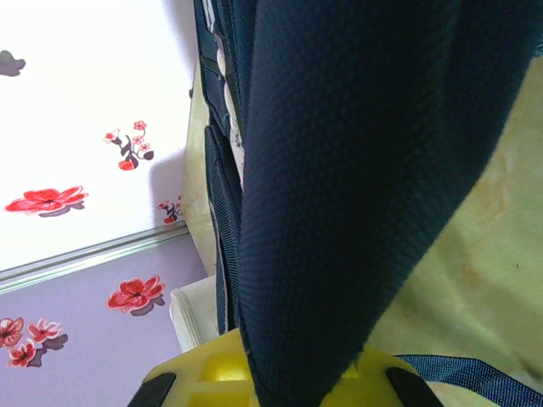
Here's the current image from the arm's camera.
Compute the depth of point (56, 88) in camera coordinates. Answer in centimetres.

Close to 40.4 cm.

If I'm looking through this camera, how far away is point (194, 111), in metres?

Estimated at 0.510 m.

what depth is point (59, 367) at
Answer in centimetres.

Somewhere near 61.7 cm.

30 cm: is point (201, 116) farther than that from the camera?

yes

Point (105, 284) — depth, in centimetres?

Approximately 71.7 cm.

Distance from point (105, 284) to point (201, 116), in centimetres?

It comes to 46.2 cm.

